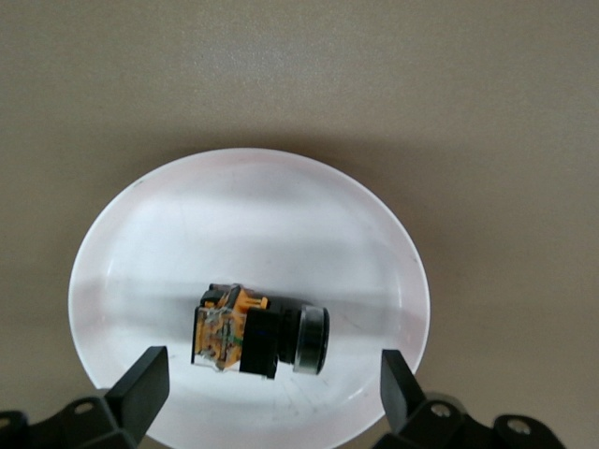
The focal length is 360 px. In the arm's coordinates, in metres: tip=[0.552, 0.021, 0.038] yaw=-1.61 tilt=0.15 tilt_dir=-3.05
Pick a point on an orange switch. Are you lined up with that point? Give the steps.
Orange switch: pixel (256, 330)
Where the gripper would land: (278, 340)
Error right in the image ≈ -0.011 m
Error up in the image ≈ 0.006 m
Image right, in the arm's axes = (cos(yaw), sin(yaw)) = (cos(-1.61), sin(-1.61)) = (-0.039, -0.999)
Image up, in the arm's axes = (-sin(yaw), cos(yaw)) = (0.999, -0.039)
Move = error right · image right + error up · image up = -0.011 · (-0.039, -0.999) + 0.006 · (0.999, -0.039) = (0.006, 0.011) m
New position = tip + move = (0.552, 0.021) + (0.006, 0.011) = (0.558, 0.032) m
Distance to move = √(0.006² + 0.011²) = 0.013 m
Lined up (within 0.02 m)? 0.013 < 0.02, so yes
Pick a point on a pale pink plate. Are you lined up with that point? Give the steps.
Pale pink plate: pixel (249, 214)
Where the gripper would land: (278, 340)
Error right in the image ≈ -0.014 m
Error up in the image ≈ 0.057 m
Image right, in the arm's axes = (cos(yaw), sin(yaw)) = (cos(-1.61), sin(-1.61)) = (-0.039, -0.999)
Image up, in the arm's axes = (-sin(yaw), cos(yaw)) = (0.999, -0.039)
Move = error right · image right + error up · image up = -0.014 · (-0.039, -0.999) + 0.057 · (0.999, -0.039) = (0.057, 0.012) m
New position = tip + move = (0.552, 0.021) + (0.057, 0.012) = (0.609, 0.033) m
Distance to move = √(0.057² + 0.012²) = 0.058 m
Lined up (within 0.02 m)? 0.058 ≥ 0.02, so no
